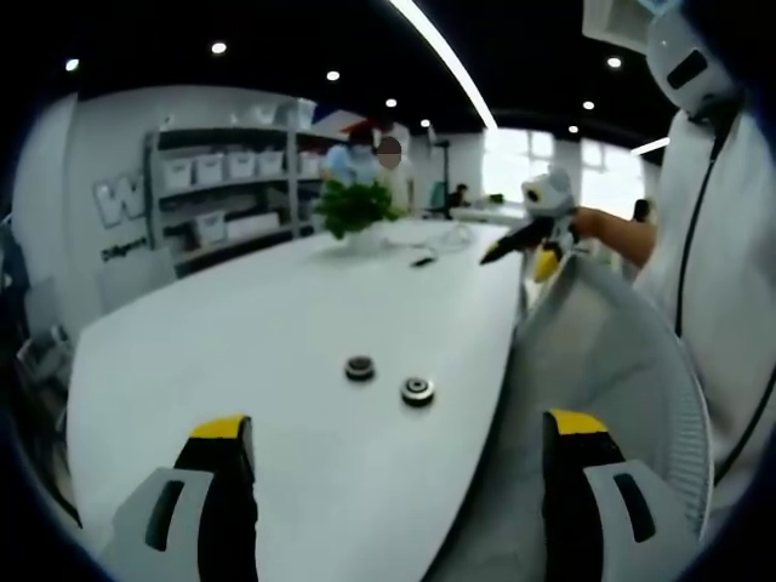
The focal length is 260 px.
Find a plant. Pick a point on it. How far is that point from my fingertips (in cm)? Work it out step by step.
Where the fingertips would meet: pixel (401, 418), depth ≈ 11.6 cm
Plant: pixel (354, 206), depth ≈ 89.9 cm
Forward = object depth - fingertip depth = 89.9 - 11.6 = 78.3 cm
Right of the fingertips ≈ -14.8 cm
Down from the fingertips ≈ -39.2 cm
Total distance = sqrt(forward^2 + right^2 + down^2) = sqrt(78.3^2 + (-14.8)^2 + (-39.2)^2) = 88.8 cm
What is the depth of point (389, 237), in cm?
134.8
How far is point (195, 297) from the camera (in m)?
0.64
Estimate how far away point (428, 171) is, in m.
5.06
